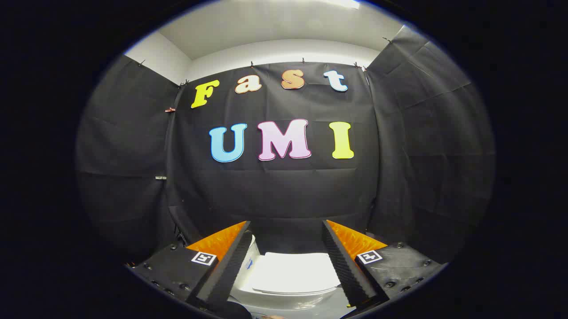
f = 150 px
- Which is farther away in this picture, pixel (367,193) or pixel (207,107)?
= pixel (207,107)
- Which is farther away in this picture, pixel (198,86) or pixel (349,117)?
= pixel (198,86)
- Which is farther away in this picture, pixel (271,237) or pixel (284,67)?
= pixel (284,67)
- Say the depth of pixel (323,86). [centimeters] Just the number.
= 103.0
